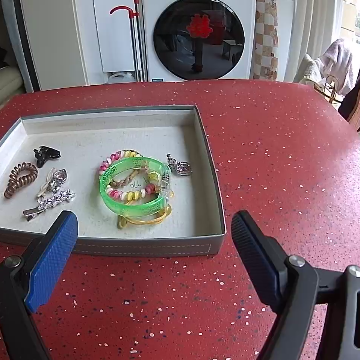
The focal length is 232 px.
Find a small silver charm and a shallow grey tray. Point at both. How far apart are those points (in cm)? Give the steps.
Small silver charm: pixel (179, 165), depth ≈ 27.0 cm
Shallow grey tray: pixel (152, 248), depth ≈ 18.0 cm
Difference across the image ≈ 7.1 cm
Depth difference = 27.0 − 18.0 = 9.0 cm
Straight-line distance = √(difference across the image² + depth difference²) = √(7.1² + 9.0²) = 11.5 cm
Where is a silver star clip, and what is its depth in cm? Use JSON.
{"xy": [49, 204], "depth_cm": 23.4}
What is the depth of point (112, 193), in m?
0.24
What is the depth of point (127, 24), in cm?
110.5
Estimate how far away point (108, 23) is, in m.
1.10
